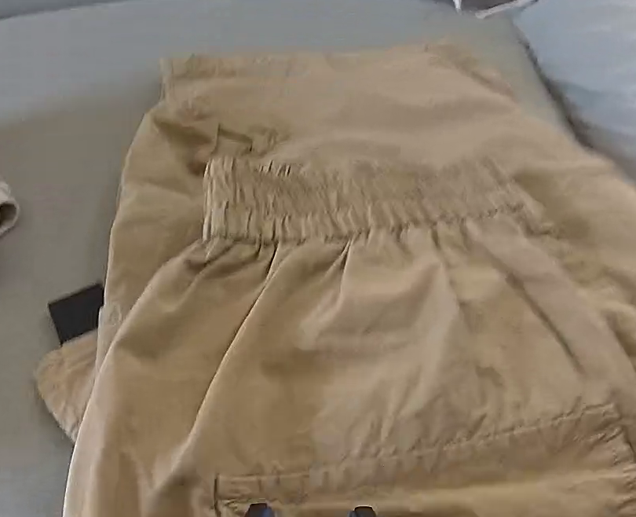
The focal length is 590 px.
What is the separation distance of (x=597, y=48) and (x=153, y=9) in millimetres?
421

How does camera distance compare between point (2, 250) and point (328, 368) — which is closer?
point (328, 368)

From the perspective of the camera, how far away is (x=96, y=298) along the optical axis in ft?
0.820

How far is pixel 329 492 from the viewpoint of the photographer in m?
0.153

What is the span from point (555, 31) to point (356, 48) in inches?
8.44

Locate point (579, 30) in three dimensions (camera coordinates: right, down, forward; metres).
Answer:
(0.251, -0.237, 0.506)

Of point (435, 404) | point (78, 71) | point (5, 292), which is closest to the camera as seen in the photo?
point (435, 404)

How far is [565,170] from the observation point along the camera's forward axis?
0.975 feet

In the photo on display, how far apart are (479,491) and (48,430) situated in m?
0.159

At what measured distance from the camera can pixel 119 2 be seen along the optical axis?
556 millimetres

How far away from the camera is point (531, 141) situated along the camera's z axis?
0.321 m

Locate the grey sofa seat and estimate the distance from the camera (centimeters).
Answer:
(11, 482), 18.2 centimeters

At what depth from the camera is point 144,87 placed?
0.418m

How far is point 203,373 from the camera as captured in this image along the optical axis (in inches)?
7.07

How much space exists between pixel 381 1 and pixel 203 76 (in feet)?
0.884

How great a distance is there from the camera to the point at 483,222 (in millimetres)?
254

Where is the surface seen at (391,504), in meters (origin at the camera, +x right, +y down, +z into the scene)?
(0.021, 0.068, 0.152)

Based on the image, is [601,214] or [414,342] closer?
[414,342]
